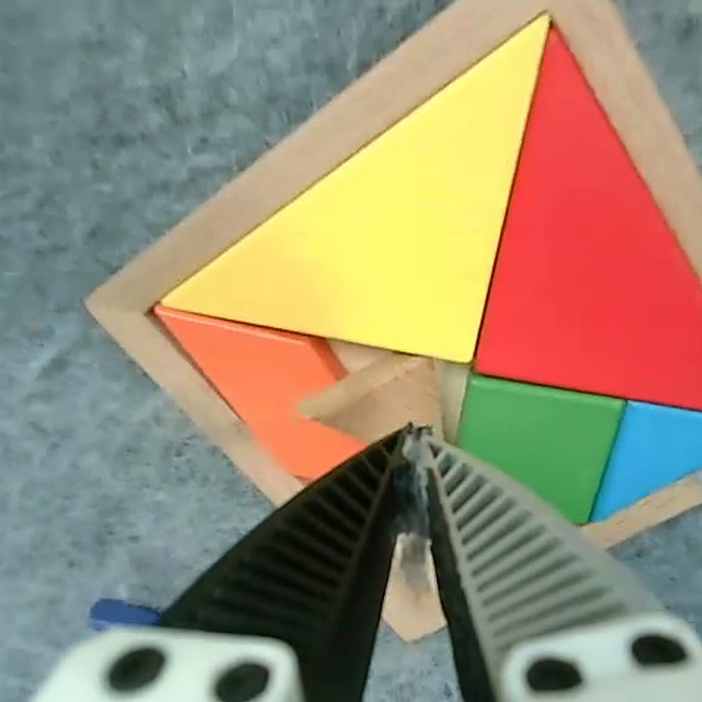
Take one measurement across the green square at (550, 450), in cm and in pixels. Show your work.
Real size ≈ 3.6 cm
Endpoints: (459, 430), (607, 463)
Size in pixels = √((607 − 459)² + (463 − 430)²) = 152 px
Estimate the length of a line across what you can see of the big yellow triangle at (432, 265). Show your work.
Real size ≈ 4.3 cm
Endpoints: (352, 157), (478, 326)
Size in pixels = √((478 − 352)² + (326 − 157)²) = 211 px
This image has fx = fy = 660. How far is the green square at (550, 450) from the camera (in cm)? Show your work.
Depth = focal length × real size / size in pixels = 660 × 3.6 / 152 = 15.6 cm
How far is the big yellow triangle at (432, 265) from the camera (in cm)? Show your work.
Depth = focal length × real size / size in pixels = 660 × 4.3 / 211 = 13.5 cm
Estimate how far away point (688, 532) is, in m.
0.172
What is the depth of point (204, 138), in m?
0.135
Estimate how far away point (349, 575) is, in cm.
9.3
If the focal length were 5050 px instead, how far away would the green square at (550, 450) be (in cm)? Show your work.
Depth = focal length × real size / size in pixels = 5050 × 3.6 / 152 = 119.6 cm
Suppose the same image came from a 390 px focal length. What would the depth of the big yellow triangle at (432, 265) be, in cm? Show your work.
Depth = focal length × real size / size in pixels = 390 × 4.3 / 211 = 7.9 cm
